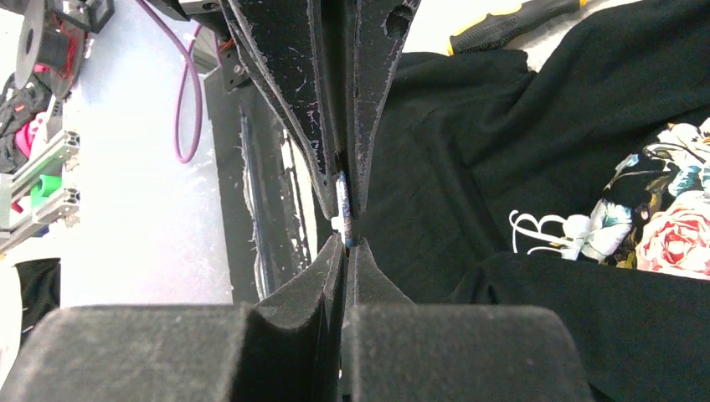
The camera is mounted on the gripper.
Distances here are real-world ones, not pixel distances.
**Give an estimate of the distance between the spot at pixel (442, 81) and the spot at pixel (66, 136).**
About 74.8 cm

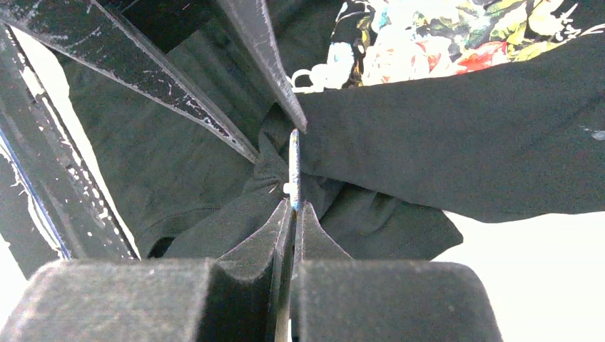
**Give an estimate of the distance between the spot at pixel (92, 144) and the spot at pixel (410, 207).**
About 30.4 cm

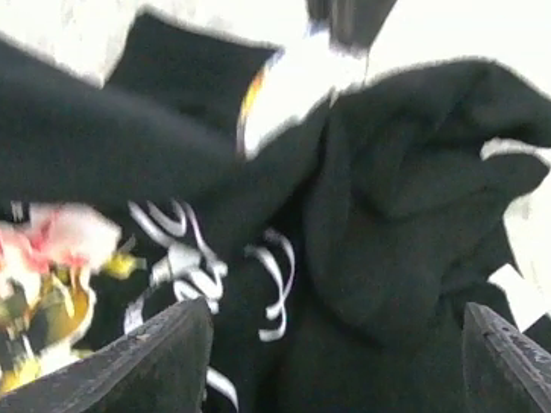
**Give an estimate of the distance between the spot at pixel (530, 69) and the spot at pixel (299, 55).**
About 25.1 cm

